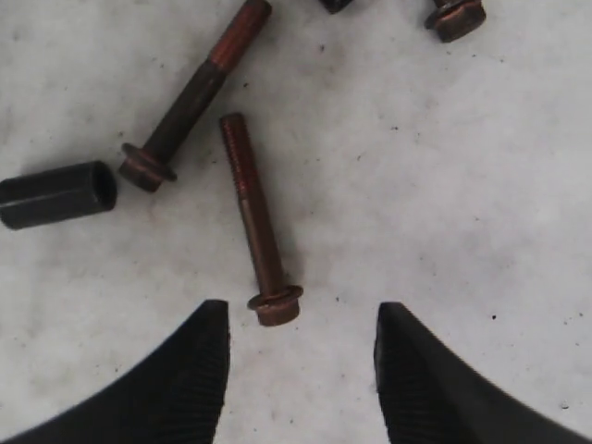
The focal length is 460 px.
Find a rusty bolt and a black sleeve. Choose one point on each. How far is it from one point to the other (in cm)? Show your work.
Rusty bolt: pixel (263, 222), depth ≈ 15.9 cm
Black sleeve: pixel (55, 192), depth ≈ 15.1 cm
Gap across the image ≈ 6.8 cm
Depth gap = 15.9 - 15.1 = 0.8 cm
Distance = √(gap across the image² + depth gap²) = √(6.8² + 0.8²) = 6.8 cm
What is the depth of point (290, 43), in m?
0.16
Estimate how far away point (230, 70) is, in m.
0.16
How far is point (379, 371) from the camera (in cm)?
10.5
